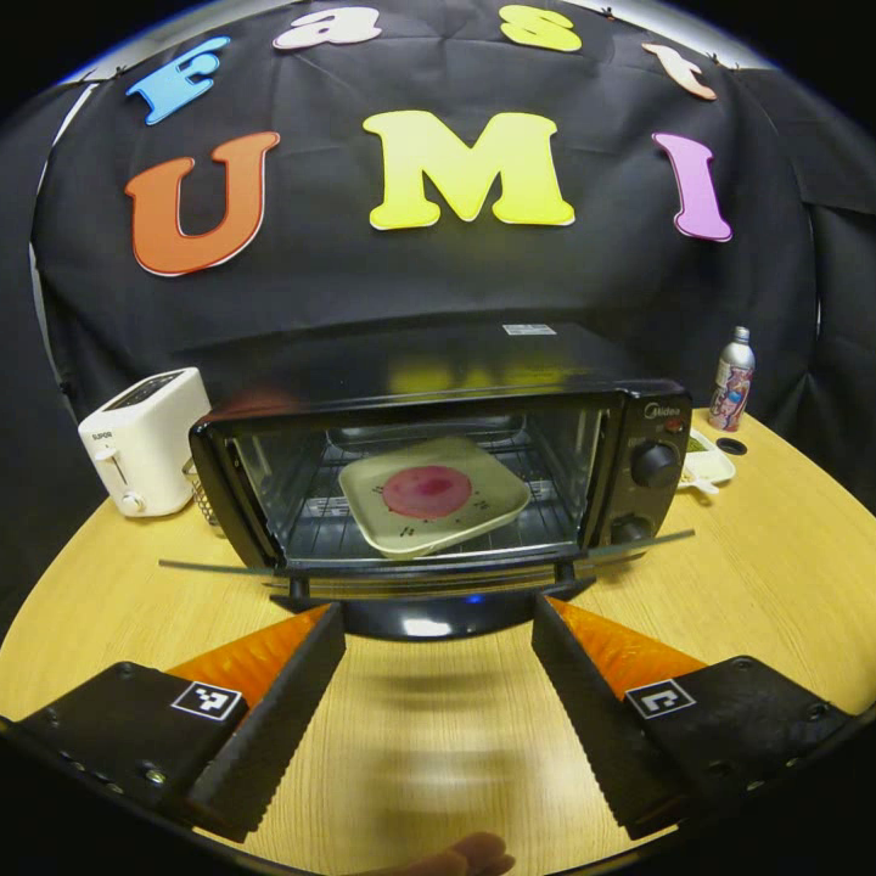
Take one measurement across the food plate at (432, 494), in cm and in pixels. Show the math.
Actual span ≈ 14.6 cm
Edge pixels: (355, 520), (506, 468)
Apparent span = √((506 - 355)² + (520 - 468)²) = 160 px
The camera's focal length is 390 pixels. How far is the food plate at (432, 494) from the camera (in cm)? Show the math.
Depth = focal length × actual span / apparent span = 390 × 14.6 / 160 = 35.6 cm
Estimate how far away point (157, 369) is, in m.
0.580
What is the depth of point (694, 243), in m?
0.548
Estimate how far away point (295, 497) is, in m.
0.322
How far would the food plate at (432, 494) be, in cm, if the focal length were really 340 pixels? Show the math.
Depth = focal length × actual span / apparent span = 340 × 14.6 / 160 = 31.0 cm
